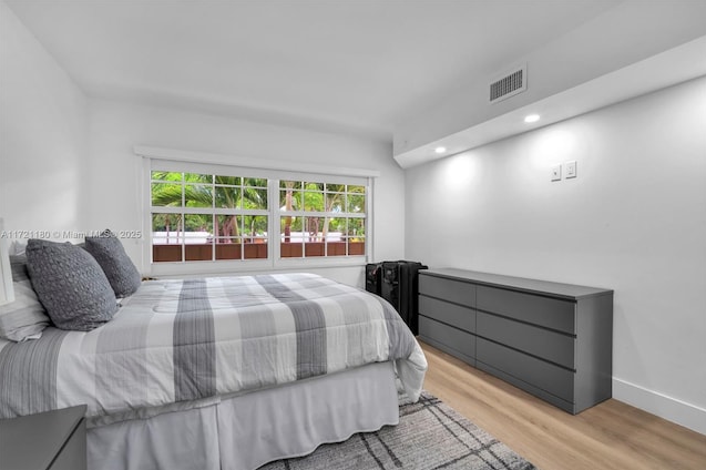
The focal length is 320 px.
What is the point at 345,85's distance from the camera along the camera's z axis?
2803 millimetres

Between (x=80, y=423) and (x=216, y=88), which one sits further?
(x=216, y=88)

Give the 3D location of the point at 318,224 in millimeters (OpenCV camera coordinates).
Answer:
(-450, -137, 4177)

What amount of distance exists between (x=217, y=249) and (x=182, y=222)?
47 centimetres

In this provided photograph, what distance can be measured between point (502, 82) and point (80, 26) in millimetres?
2940

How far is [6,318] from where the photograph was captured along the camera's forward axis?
4.03ft

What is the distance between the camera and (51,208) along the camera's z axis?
7.66 ft

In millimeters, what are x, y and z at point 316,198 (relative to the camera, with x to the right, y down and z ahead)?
(-473, -464, 4118)

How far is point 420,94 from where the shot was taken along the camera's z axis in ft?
9.82

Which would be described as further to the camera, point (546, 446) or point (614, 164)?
point (614, 164)

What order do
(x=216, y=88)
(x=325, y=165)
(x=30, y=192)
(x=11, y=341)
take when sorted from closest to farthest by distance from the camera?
(x=11, y=341), (x=30, y=192), (x=216, y=88), (x=325, y=165)

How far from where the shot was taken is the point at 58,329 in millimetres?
1350

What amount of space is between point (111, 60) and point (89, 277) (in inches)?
73.8

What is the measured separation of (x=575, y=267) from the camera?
2.49 meters

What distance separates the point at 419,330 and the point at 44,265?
10.1 ft

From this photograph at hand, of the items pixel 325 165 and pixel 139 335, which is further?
pixel 325 165

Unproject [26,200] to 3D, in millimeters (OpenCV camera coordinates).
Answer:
(-2080, -222, 2033)

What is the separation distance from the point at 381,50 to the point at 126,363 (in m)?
2.36

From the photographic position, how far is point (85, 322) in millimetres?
1361

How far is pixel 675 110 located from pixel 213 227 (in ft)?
13.1

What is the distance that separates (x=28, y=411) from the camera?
1.15 metres

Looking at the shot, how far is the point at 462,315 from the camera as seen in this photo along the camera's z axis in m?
2.88

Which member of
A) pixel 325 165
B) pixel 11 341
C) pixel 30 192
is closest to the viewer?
pixel 11 341
